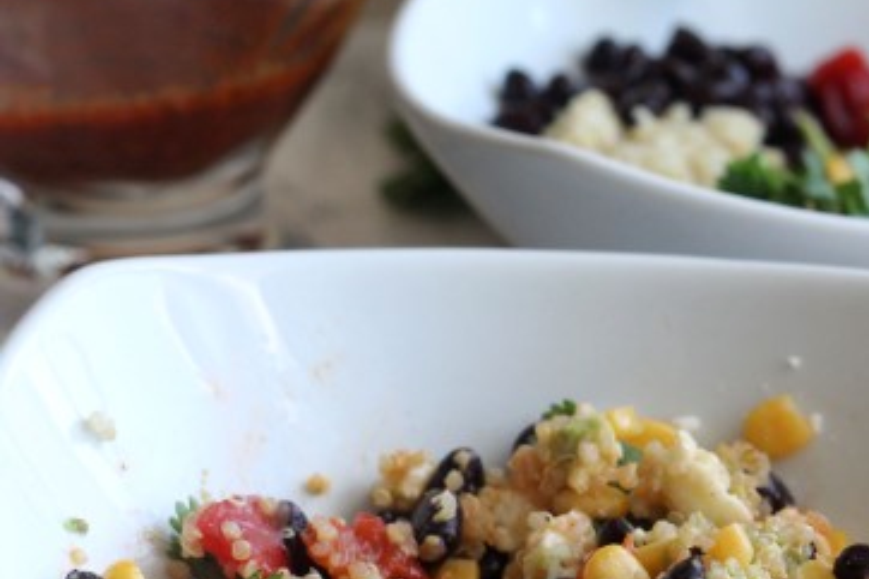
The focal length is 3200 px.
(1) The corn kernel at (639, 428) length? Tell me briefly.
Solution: Lengthwise, the corn kernel at (639, 428) comes in at around 0.011 metres.
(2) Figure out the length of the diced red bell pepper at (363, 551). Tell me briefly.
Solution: The real-world length of the diced red bell pepper at (363, 551) comes to approximately 0.018 metres.
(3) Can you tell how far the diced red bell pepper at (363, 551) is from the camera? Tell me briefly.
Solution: In camera coordinates, the diced red bell pepper at (363, 551) has a depth of 0.445 metres.
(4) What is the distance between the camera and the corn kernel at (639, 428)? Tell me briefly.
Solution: The estimated depth of the corn kernel at (639, 428) from the camera is 0.457 metres.
